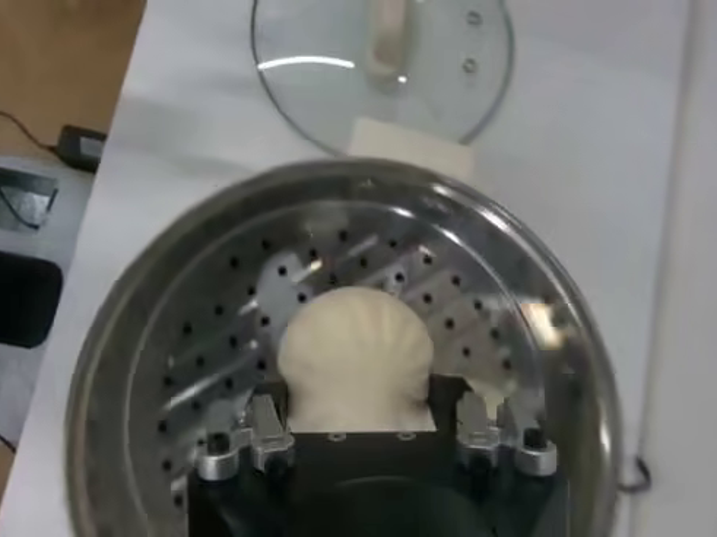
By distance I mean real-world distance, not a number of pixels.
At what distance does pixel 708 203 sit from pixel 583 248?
0.137 metres

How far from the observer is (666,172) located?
0.541m

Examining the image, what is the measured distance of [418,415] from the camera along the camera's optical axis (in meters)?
0.220

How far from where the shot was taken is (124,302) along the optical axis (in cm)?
25.6

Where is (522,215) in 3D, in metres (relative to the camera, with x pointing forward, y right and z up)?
(0.515, 0.171, 0.056)

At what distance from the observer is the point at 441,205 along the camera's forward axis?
30.2cm

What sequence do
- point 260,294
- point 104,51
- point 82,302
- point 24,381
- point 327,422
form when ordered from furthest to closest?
point 104,51 > point 24,381 > point 82,302 > point 260,294 > point 327,422

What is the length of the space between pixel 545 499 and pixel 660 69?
1.929 feet

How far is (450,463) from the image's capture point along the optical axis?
0.490 ft

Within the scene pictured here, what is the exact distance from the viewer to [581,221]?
522 mm

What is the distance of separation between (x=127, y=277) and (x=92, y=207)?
0.274 metres

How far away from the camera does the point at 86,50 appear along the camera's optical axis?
4.045ft

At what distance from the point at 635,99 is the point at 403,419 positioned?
1.675ft

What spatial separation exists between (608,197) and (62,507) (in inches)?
24.70

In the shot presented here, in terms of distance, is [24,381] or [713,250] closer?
[713,250]

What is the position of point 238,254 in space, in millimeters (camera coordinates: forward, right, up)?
(328, -82, 9)

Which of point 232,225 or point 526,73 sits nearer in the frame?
point 232,225

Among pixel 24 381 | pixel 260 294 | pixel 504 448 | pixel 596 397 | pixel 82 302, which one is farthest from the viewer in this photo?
pixel 24 381

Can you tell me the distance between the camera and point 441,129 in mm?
515

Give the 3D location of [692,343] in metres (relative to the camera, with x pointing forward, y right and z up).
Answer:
(0.501, 0.342, -0.077)

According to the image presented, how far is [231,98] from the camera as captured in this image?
505mm

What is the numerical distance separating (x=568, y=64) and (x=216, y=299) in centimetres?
46.9

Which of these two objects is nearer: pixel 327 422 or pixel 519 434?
pixel 519 434
